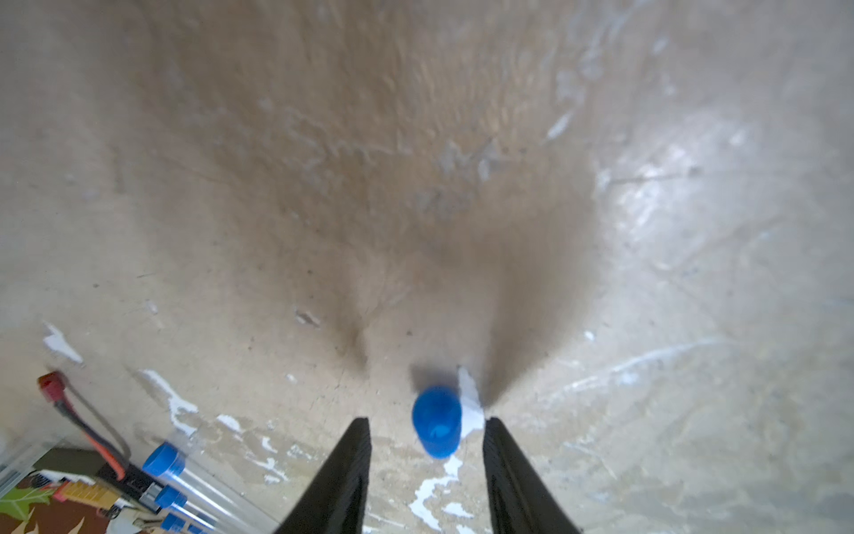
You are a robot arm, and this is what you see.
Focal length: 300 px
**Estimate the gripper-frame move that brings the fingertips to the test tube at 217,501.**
18.5 cm left, then 20.4 cm down, then 8.5 cm forward.

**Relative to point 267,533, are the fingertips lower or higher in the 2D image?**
Higher.

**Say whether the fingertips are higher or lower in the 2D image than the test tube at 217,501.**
Higher.

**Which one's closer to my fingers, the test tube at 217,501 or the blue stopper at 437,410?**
The blue stopper.

